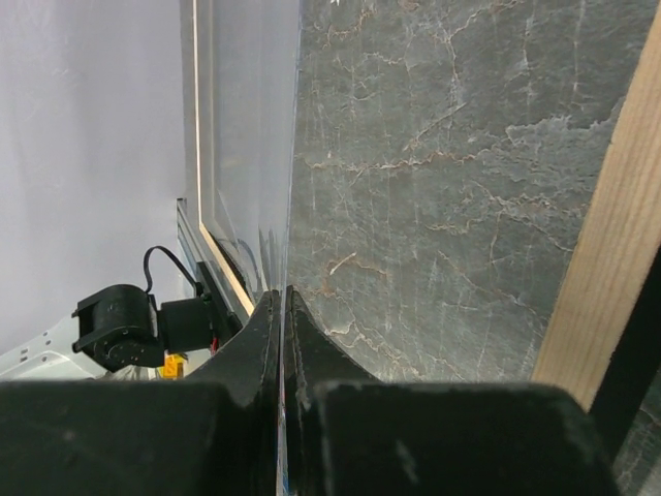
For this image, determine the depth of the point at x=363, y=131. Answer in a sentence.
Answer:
The point at x=363, y=131 lies at roughly 21.0 cm from the camera.
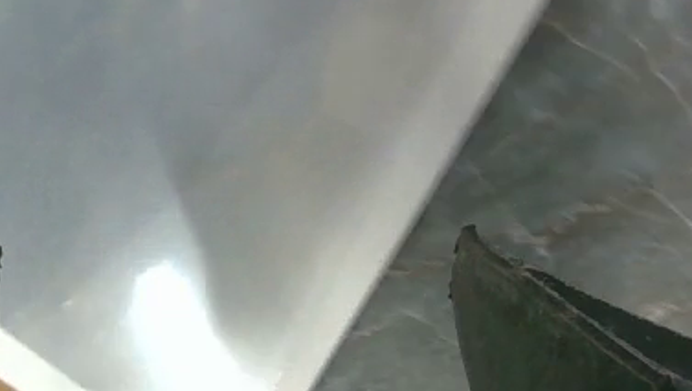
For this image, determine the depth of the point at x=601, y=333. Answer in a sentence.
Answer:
The point at x=601, y=333 lies at roughly 10.1 cm from the camera.
